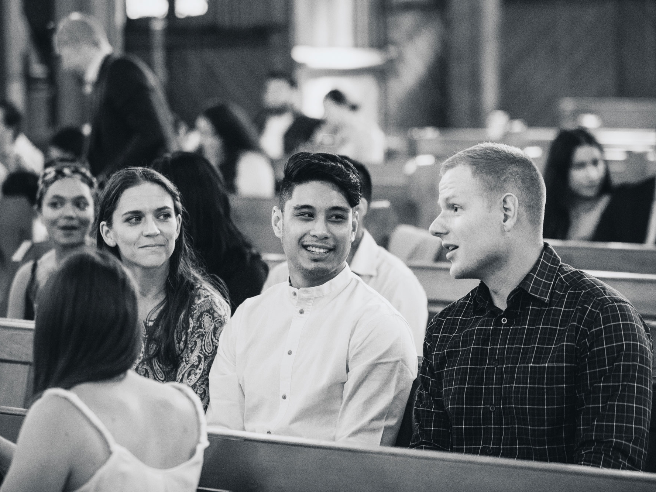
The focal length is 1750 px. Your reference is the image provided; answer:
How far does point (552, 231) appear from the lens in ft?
29.7

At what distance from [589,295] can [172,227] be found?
5.57ft

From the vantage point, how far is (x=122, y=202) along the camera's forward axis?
16.8 ft

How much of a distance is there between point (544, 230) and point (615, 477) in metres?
6.05

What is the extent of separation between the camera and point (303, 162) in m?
4.52

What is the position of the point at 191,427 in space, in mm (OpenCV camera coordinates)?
(-255, 340, 3272)

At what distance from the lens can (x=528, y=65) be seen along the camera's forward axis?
24.8 metres

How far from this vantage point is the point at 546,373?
3760 millimetres

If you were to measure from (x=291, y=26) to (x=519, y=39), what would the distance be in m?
5.00

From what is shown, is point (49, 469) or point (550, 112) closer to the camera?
point (49, 469)

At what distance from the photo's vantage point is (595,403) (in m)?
3.62

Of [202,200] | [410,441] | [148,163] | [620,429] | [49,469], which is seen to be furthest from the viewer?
[148,163]

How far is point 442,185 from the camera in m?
4.13

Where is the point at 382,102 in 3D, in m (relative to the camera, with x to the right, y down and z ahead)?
(0.73, -1.93, 23.51)

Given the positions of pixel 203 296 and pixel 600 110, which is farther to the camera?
pixel 600 110

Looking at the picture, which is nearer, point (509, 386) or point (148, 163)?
point (509, 386)

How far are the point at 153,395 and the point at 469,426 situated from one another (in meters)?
1.02

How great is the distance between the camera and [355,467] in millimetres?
3316

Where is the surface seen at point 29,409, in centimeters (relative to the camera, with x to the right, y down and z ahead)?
(-51, 28, 298)

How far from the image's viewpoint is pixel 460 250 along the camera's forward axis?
4.00m

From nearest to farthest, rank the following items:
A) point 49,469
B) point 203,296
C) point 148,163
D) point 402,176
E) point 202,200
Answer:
point 49,469 < point 203,296 < point 202,200 < point 148,163 < point 402,176

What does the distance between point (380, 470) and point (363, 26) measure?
1984 centimetres

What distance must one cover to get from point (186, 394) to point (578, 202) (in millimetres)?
6025
